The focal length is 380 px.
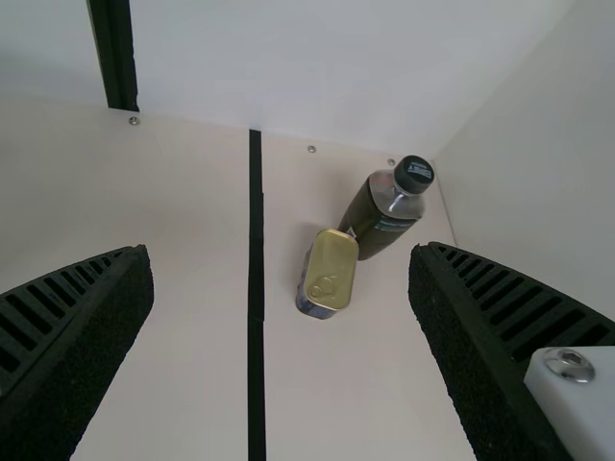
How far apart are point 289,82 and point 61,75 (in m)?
0.287

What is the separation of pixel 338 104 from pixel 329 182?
0.114m

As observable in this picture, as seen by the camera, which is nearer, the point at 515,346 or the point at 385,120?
the point at 515,346

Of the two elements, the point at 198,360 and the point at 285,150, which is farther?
the point at 285,150

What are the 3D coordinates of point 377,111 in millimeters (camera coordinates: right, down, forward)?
(103, -176, 563)

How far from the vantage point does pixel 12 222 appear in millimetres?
404

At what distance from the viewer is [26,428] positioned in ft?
0.200

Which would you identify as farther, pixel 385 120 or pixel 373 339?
pixel 385 120

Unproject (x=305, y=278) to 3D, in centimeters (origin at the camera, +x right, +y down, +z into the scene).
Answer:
(-0.4, 5.4, 42.7)

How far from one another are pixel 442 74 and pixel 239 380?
46.6cm

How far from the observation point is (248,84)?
503 mm

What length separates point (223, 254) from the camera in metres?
0.459

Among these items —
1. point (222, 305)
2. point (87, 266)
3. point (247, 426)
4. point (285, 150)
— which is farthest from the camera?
point (285, 150)

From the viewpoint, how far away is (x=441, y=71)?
50.9 cm

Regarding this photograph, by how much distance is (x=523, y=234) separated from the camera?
1.561ft

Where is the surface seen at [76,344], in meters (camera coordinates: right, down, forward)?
(-0.046, 0.023, 0.074)

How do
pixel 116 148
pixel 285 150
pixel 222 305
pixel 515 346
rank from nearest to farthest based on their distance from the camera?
pixel 515 346, pixel 222 305, pixel 116 148, pixel 285 150

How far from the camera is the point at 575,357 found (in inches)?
2.45

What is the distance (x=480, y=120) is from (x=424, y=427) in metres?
0.432

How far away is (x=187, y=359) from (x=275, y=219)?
0.676 feet

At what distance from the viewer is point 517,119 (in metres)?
0.500

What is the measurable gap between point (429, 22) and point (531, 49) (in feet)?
0.496

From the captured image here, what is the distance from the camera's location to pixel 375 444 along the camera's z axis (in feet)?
1.323
